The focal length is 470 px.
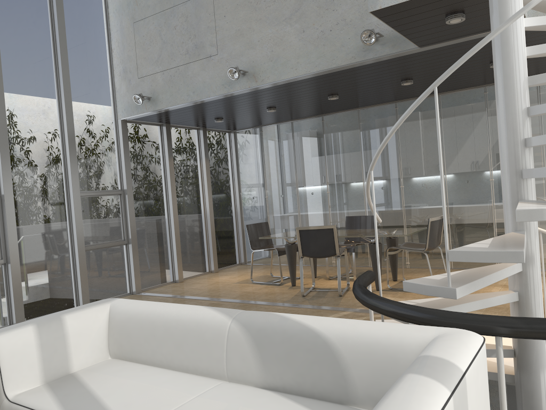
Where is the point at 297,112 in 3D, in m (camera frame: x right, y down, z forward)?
(0.42, -1.54, 7.93)

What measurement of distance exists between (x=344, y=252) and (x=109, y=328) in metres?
3.99

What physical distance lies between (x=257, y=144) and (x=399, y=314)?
686 centimetres

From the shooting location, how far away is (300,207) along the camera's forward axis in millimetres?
8766

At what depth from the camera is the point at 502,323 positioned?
223 cm

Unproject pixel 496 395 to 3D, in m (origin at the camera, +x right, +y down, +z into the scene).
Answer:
(2.47, 2.11, 5.23)

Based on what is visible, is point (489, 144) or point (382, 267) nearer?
point (489, 144)

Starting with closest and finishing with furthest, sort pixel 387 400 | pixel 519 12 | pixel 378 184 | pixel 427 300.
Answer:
pixel 387 400 → pixel 519 12 → pixel 427 300 → pixel 378 184

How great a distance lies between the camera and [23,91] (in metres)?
6.10

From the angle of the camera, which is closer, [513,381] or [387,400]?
[387,400]

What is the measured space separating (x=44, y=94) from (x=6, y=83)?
19.5 inches

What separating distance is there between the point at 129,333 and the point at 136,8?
5.40 m

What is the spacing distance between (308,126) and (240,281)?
303 centimetres

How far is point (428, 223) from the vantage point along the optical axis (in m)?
5.82

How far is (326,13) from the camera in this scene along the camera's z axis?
5.19 metres

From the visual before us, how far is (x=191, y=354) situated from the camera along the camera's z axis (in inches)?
107

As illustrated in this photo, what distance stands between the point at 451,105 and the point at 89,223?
18.5ft

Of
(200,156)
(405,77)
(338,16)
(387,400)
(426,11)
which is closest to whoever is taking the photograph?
(387,400)

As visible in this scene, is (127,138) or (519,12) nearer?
(519,12)

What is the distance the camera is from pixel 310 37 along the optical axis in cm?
532

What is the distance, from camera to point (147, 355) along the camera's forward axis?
115 inches

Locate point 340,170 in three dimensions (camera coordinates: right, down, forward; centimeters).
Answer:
(118, -61, 823)

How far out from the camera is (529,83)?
121 inches
